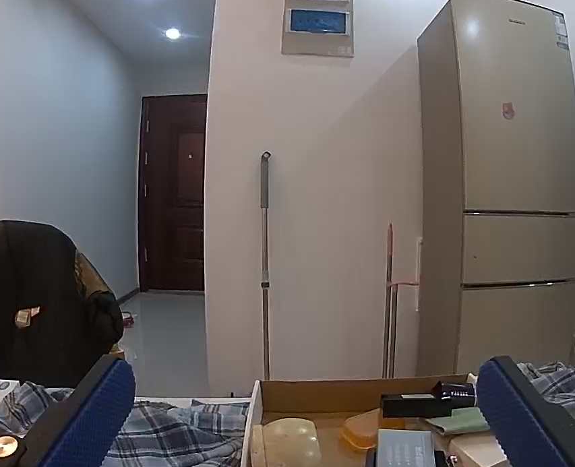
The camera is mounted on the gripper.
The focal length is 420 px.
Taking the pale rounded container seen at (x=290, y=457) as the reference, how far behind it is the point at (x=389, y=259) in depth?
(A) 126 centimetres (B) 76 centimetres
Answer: A
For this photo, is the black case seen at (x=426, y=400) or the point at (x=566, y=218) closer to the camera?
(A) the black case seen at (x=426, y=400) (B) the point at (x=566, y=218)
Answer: A
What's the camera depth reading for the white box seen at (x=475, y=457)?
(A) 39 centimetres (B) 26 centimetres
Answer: B
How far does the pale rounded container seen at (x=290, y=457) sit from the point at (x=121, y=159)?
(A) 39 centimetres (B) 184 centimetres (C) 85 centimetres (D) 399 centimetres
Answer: D
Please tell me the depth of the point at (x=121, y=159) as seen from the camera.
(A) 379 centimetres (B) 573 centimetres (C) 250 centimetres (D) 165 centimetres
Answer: A
